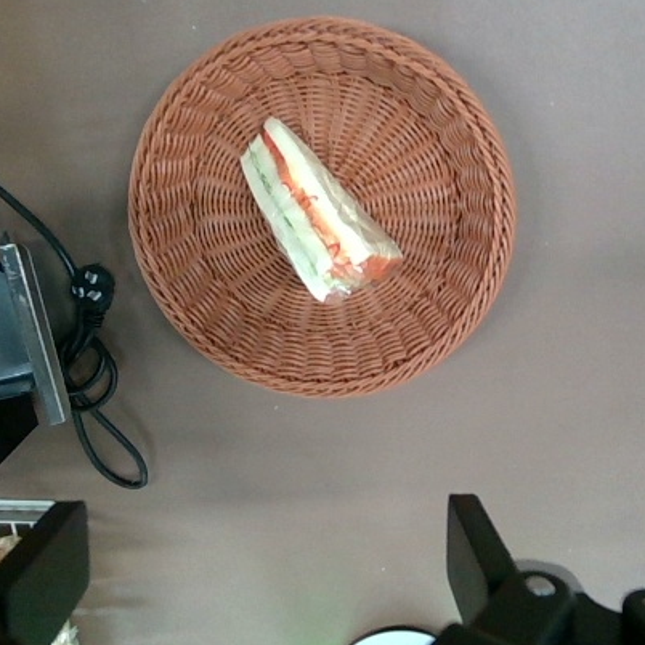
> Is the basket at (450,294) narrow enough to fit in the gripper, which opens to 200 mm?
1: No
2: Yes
1: No
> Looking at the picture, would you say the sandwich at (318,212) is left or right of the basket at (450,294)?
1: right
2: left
2: left
